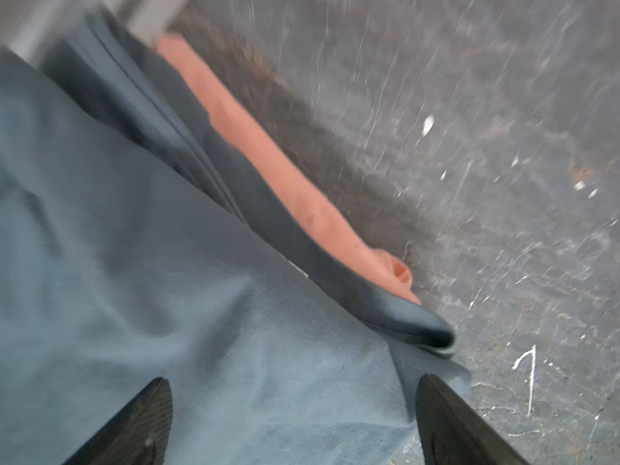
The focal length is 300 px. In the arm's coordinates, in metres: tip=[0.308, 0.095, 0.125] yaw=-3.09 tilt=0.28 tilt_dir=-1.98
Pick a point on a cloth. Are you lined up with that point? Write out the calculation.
Cloth: at (314, 212)
Spot straight below the gripper: (269, 269)
Offset right in the picture ≈ 0.021 m
Offset up in the picture ≈ 0.043 m
Picture right, in the arm's axes = (cos(yaw), sin(yaw)) = (cos(-3.09), sin(-3.09)) = (-0.999, -0.052)
Picture up, in the arm's axes = (-sin(yaw), cos(yaw)) = (0.052, -0.999)
Move = offset right * picture right + offset up * picture up = 0.021 * (-0.999, -0.052) + 0.043 * (0.052, -0.999) = (-0.019, -0.044) m
Target = tip + move = (0.308, 0.095) + (-0.019, -0.044) = (0.289, 0.051) m
Length of the move = sqrt((-0.019)^2 + (-0.044)^2) = 0.048 m
Lined up (within 0.02 m)? 0.048 >= 0.02, so no
